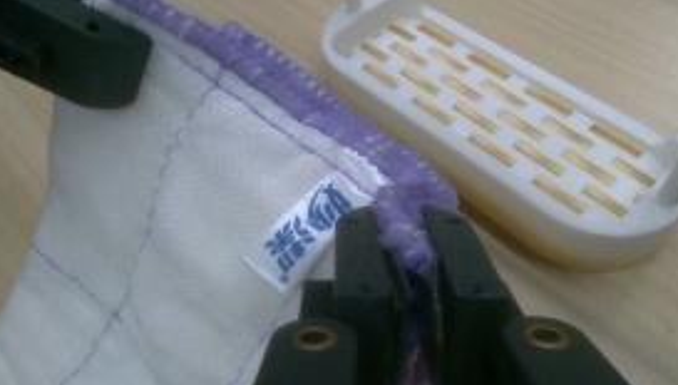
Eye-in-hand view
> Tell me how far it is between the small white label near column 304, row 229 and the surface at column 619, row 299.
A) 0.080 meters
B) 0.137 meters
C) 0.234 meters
B
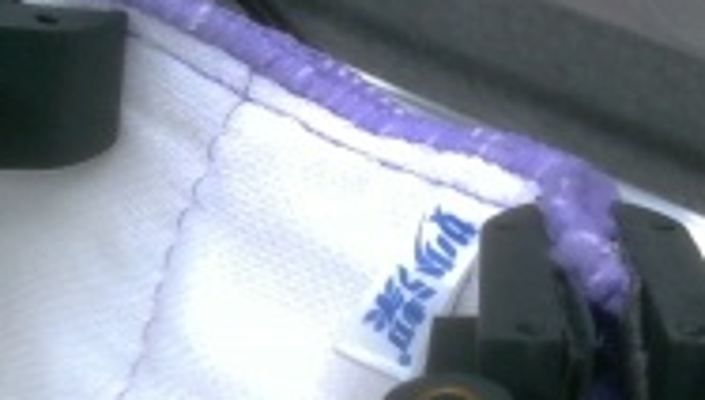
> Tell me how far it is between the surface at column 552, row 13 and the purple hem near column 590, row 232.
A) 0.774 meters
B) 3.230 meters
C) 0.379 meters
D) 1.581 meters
D
